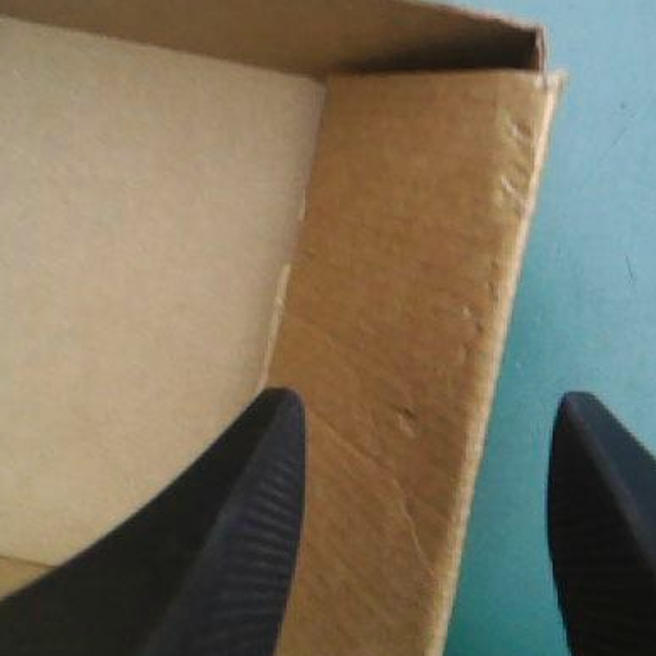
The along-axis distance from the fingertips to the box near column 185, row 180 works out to 15.8 cm.
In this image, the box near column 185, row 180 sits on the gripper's left.
